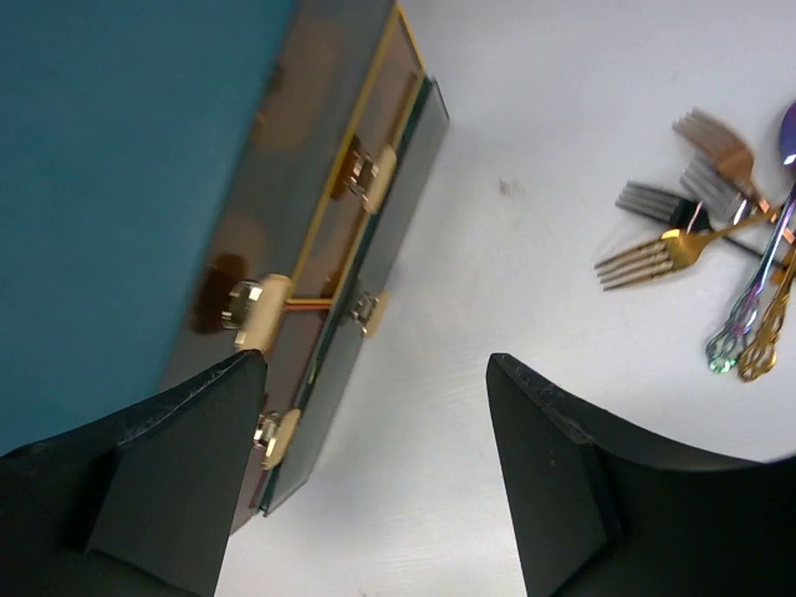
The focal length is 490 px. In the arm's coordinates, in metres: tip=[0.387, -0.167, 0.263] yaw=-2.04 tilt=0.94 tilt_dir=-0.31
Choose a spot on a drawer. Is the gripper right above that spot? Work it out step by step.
Drawer: pixel (381, 268)
Spot straight below the gripper: (452, 340)
Gap right in the image ≈ -0.052 m
Gap up in the image ≈ 0.056 m
Image right, in the arm's axes = (cos(yaw), sin(yaw)) = (cos(-2.04), sin(-2.04)) = (-0.452, -0.892)
Image up, in the arm's axes = (-sin(yaw), cos(yaw)) = (0.892, -0.452)
Move = gap right × image right + gap up × image up = -0.052 × (-0.452, -0.892) + 0.056 × (0.892, -0.452) = (0.073, 0.021) m
Target = tip + move = (0.387, -0.167) + (0.073, 0.021) = (0.460, -0.146) m
Distance to move = √(0.073² + 0.021²) = 0.076 m
Lined up (within 0.02 m)? 0.076 ≥ 0.02, so no
